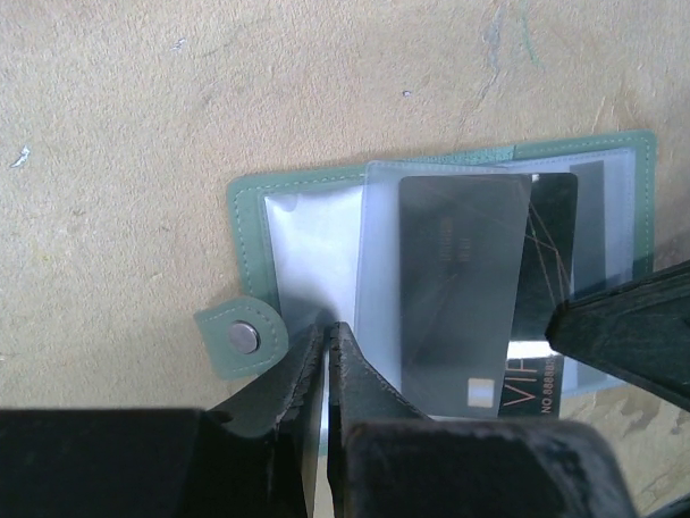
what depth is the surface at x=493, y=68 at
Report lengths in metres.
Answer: 0.15 m.
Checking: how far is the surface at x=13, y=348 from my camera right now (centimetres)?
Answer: 14 cm.
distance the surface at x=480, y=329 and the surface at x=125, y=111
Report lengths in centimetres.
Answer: 13 cm.
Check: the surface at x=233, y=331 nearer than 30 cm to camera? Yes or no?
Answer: Yes.
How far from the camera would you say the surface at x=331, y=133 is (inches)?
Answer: 6 in.
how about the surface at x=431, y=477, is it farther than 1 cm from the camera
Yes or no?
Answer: Yes.
